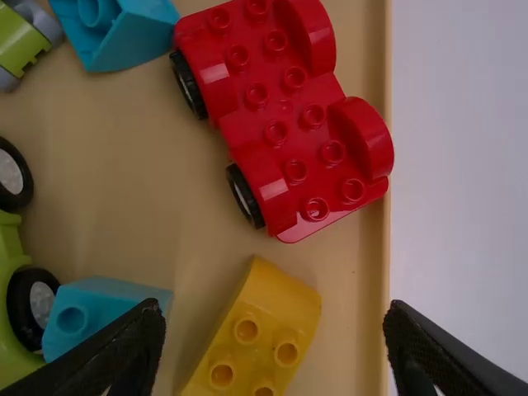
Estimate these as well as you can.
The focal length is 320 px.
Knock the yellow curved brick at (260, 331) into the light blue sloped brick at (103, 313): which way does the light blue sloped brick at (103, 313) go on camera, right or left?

left

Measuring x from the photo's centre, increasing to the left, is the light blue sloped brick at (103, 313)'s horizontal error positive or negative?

positive

